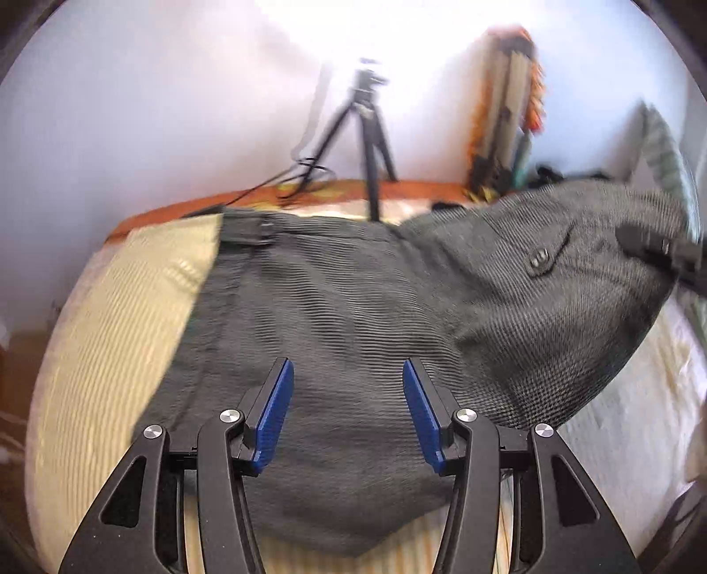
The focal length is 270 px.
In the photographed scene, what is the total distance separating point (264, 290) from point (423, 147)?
345 millimetres

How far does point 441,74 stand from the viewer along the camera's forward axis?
288 mm

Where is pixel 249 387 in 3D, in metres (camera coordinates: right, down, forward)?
(-0.067, 0.063, 0.166)

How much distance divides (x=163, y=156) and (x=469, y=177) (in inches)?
19.84

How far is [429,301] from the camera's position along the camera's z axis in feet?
0.725

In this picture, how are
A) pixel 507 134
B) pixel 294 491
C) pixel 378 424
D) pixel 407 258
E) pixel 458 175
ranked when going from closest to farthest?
1. pixel 294 491
2. pixel 378 424
3. pixel 407 258
4. pixel 507 134
5. pixel 458 175

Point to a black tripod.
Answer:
(368, 128)

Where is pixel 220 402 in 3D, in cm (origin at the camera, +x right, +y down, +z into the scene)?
(-8.7, 7.4, 15.9)

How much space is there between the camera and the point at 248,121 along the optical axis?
1.038 ft

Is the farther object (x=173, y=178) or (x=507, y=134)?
(x=173, y=178)

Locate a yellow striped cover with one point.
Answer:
[110,336]

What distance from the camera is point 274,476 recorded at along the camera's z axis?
0.380 feet

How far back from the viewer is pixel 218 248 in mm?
227

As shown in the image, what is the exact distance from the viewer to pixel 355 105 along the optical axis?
0.267 metres

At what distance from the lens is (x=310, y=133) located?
34.9 cm

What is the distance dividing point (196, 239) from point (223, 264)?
11.1 cm

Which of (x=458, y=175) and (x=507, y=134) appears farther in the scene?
(x=458, y=175)

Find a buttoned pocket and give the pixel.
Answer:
(540,262)

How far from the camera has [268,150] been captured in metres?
0.359

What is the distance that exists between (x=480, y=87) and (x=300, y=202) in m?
0.340
